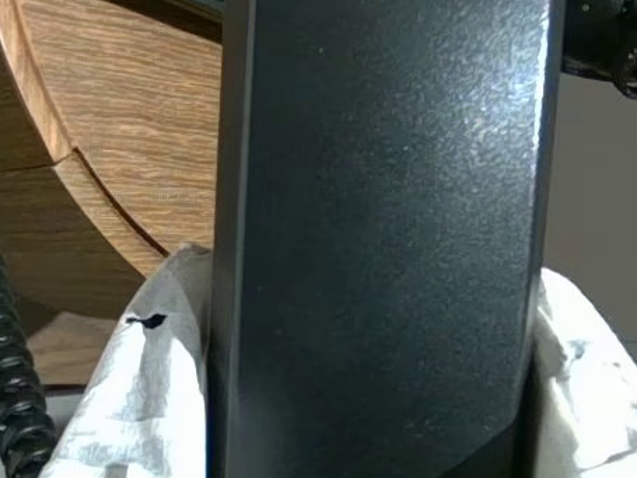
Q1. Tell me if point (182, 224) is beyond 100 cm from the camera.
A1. no

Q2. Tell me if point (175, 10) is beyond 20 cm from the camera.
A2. yes

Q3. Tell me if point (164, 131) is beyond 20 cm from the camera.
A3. yes

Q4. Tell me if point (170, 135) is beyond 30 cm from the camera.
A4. yes

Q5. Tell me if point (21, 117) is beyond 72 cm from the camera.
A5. no

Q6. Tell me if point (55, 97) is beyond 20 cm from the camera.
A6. yes

